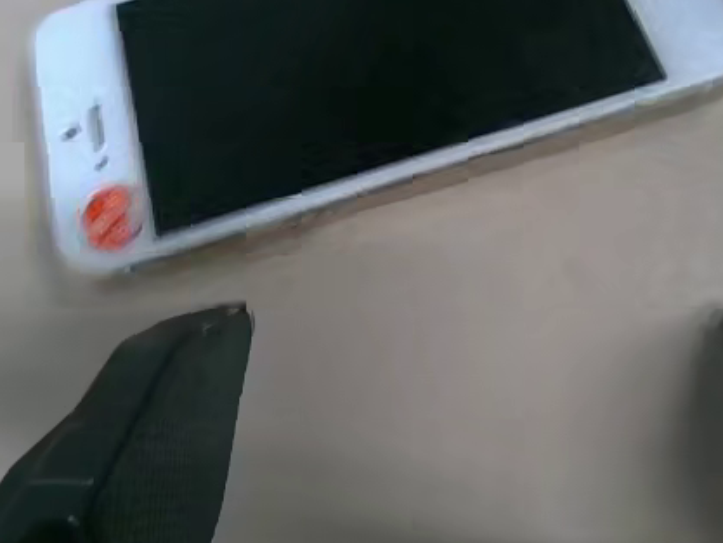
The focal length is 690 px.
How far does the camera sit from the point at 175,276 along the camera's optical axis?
115 millimetres

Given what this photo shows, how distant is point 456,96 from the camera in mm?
109

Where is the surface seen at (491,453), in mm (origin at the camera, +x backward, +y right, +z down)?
(-97, 19, 26)

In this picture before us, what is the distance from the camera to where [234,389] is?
0.302 ft

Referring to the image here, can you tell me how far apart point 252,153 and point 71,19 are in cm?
4.7

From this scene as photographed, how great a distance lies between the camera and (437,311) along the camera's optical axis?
0.105 m

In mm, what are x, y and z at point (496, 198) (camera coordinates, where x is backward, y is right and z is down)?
(-111, 22, -12)

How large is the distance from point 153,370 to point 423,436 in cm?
4.3

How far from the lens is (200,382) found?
0.082 m

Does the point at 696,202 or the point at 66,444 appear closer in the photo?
the point at 66,444

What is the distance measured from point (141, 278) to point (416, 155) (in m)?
0.050

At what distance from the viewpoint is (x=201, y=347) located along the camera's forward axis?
0.274ft

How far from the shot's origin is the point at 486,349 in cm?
10.3

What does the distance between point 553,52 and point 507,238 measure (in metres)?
0.032

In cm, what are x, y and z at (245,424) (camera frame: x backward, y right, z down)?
(-10.2, -1.7, 2.3)

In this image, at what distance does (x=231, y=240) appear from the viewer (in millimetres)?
111

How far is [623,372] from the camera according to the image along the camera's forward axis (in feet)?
0.323

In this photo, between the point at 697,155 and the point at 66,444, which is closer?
the point at 66,444

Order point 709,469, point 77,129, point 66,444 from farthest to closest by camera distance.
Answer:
point 77,129 > point 709,469 > point 66,444

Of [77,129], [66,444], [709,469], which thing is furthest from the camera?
[77,129]

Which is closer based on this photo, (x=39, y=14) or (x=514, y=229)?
(x=514, y=229)

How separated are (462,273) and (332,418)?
3.0cm

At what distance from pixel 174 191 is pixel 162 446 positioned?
5.1 cm
